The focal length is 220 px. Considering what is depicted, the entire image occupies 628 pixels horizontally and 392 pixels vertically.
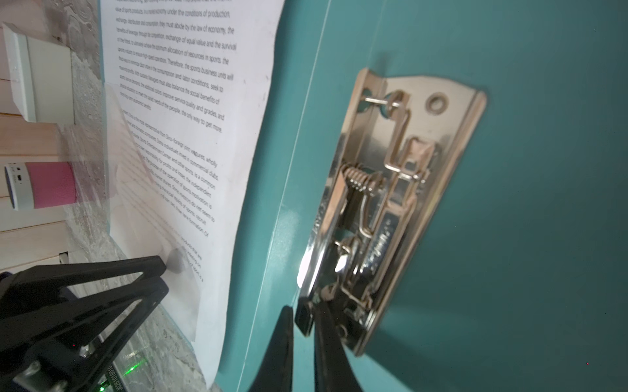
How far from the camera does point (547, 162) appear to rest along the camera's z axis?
0.175 feet

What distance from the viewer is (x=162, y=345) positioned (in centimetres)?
21.7

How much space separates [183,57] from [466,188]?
0.501 ft

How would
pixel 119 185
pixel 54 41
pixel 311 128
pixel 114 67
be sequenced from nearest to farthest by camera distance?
pixel 311 128
pixel 114 67
pixel 119 185
pixel 54 41

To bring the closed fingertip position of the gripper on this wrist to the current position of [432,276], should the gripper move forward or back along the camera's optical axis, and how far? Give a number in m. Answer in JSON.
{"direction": "back", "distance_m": 0.023}

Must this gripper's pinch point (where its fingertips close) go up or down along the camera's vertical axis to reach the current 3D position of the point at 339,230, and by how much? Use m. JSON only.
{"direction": "up", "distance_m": 0.037}

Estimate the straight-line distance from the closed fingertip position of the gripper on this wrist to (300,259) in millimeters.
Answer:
23

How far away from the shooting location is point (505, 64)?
5.5 cm

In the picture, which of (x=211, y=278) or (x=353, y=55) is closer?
(x=353, y=55)

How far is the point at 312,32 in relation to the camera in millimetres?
82

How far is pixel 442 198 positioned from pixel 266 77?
3.20 inches

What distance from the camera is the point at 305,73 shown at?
0.086 metres

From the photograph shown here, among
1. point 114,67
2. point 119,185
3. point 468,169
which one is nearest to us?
point 468,169

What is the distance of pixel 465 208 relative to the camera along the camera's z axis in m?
0.064

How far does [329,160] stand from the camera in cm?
8.6

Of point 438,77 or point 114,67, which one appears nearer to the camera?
point 438,77

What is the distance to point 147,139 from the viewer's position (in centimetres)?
17.0

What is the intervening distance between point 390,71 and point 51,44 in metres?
0.369

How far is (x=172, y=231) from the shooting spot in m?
0.167

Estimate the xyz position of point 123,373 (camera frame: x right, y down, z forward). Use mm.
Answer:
(-247, 241, 310)

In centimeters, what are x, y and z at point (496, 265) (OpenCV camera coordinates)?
(5.6, 1.9, 6.2)

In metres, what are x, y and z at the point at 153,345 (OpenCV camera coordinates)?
(-0.151, 0.150, 0.229)

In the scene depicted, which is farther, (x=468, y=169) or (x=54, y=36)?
(x=54, y=36)

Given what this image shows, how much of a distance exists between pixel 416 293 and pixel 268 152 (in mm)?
79

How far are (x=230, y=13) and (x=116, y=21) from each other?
140mm

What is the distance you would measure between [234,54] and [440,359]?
0.467 ft

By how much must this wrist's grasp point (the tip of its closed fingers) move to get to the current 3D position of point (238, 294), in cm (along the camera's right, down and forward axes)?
(-3.5, 0.6, 3.6)
